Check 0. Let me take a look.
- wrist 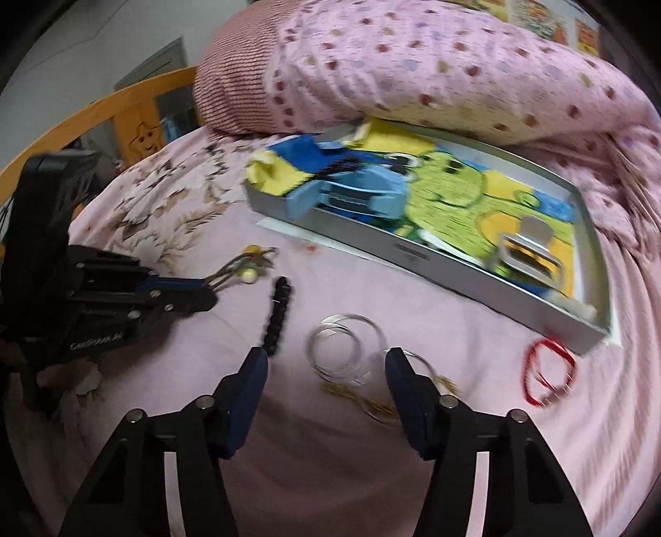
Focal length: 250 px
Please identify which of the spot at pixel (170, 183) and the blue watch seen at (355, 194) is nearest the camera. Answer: blue watch seen at (355, 194)
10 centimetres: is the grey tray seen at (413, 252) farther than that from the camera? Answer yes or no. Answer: yes
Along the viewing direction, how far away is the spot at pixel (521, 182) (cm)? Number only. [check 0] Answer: 24.4
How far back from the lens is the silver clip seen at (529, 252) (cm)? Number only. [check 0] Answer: 13.6
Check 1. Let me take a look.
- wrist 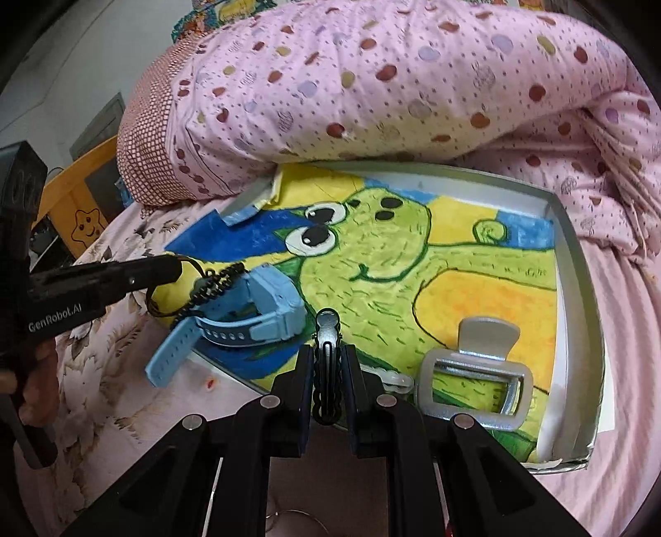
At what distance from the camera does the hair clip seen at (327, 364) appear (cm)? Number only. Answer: 11.6
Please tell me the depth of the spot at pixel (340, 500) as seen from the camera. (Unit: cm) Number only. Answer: 10.0
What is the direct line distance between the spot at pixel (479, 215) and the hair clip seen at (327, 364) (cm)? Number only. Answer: 20.8
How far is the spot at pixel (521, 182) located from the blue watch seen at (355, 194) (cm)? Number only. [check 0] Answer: 25.9
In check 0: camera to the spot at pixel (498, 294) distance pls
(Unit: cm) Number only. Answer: 13.4
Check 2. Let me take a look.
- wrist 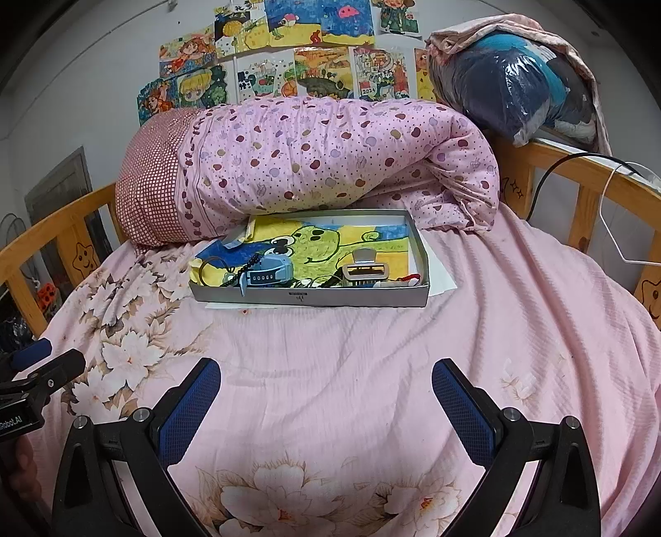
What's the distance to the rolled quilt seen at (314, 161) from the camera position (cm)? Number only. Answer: 42.7
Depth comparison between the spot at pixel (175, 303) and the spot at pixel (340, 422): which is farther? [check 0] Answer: spot at pixel (175, 303)
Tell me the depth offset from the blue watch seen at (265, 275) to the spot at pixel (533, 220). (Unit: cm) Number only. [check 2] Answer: 5.8
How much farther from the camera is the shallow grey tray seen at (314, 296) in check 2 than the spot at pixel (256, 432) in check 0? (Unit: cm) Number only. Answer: 20.7
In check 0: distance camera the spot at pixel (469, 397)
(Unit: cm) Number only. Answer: 11.4
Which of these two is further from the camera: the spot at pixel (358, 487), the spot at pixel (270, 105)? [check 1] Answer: spot at pixel (270, 105)
